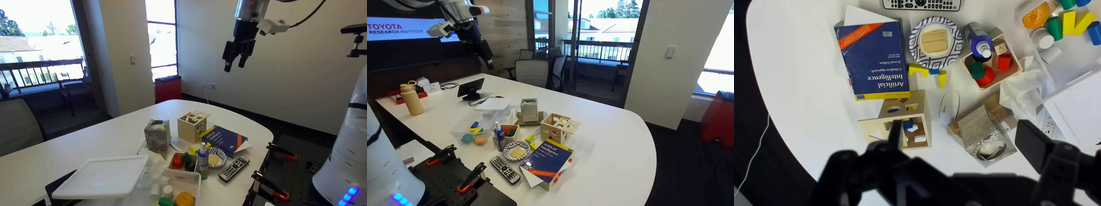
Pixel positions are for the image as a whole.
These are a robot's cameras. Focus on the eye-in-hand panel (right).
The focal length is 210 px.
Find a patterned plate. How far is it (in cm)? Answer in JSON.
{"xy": [917, 51], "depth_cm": 62.9}
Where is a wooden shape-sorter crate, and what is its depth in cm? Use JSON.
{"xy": [906, 106], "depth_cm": 64.9}
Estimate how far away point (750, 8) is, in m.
0.607
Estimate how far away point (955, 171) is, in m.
0.969
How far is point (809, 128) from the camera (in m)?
0.857
